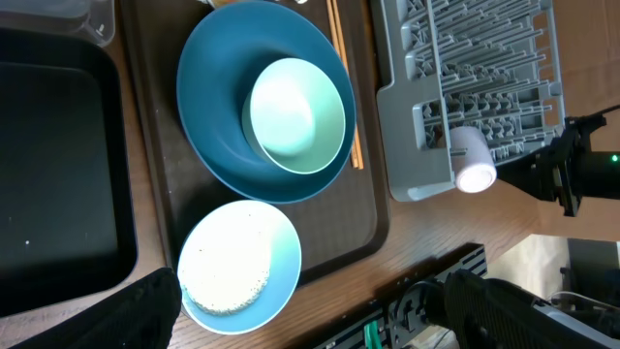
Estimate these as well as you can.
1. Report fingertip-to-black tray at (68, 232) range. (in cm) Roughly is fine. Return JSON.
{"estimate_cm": 24}
